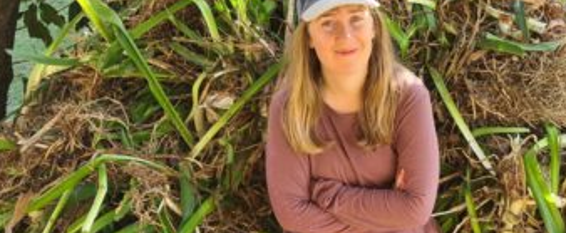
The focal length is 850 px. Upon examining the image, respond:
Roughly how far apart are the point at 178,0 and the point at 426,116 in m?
0.86

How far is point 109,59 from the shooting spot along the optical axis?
255cm

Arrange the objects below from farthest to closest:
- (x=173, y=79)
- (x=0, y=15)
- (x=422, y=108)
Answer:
(x=0, y=15)
(x=173, y=79)
(x=422, y=108)

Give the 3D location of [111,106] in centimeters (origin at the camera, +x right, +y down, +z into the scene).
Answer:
(-48, -3, 253)

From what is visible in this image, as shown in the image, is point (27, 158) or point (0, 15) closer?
point (27, 158)

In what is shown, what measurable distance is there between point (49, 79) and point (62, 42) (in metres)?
0.13

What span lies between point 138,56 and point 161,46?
149 mm

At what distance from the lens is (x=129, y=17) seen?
2716mm

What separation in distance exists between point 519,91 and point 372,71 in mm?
505

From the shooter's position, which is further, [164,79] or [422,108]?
[164,79]

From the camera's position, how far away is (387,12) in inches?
97.6

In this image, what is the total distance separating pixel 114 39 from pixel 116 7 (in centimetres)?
41

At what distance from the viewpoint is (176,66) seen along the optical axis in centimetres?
257

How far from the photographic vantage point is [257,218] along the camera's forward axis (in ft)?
8.20

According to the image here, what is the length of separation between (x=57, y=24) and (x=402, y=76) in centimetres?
164

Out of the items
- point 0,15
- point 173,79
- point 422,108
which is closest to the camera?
point 422,108

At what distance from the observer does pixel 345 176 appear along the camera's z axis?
7.48 ft

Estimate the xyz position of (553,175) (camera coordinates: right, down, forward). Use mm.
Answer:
(747, 162, 2279)

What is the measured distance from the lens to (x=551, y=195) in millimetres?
2244

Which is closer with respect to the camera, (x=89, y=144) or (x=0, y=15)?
(x=89, y=144)

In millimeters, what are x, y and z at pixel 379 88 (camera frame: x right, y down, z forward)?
(246, -73, 2167)

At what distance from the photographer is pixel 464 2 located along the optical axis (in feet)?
8.09

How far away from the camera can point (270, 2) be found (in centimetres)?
255
